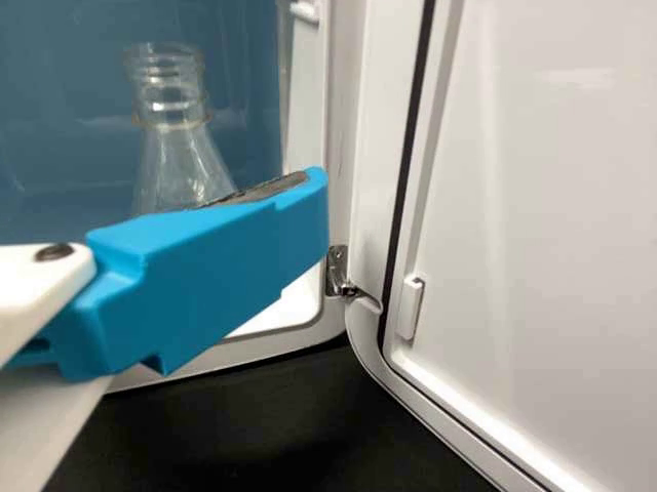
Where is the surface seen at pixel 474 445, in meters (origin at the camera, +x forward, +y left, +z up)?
(0.207, -0.069, -0.091)

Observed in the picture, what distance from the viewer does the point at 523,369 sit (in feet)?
0.586

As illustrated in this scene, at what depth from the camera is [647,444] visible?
0.150m

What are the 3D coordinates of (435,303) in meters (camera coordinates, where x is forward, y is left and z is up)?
(0.202, -0.050, -0.026)

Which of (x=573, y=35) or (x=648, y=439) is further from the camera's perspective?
(x=648, y=439)

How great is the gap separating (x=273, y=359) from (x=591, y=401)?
0.548ft

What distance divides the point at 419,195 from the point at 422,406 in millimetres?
111

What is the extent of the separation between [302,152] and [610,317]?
6.11 inches

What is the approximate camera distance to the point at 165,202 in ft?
0.755

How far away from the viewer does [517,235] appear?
0.527ft

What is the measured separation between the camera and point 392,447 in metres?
0.229

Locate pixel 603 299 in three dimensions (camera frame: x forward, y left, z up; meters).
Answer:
(0.146, -0.090, -0.017)

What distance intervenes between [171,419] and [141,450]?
2.0 centimetres

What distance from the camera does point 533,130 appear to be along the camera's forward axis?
0.144 m

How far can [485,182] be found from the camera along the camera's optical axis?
163 millimetres

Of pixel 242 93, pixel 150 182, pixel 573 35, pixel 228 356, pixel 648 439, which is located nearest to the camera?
pixel 573 35

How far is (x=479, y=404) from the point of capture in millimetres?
202

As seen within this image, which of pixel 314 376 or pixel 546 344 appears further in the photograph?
pixel 314 376

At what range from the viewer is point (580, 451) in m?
0.170

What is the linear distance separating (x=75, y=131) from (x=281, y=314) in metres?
0.216

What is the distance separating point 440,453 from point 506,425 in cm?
4.7

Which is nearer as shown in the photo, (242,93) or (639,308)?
(639,308)

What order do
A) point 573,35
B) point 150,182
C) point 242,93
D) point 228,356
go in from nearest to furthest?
point 573,35
point 150,182
point 228,356
point 242,93
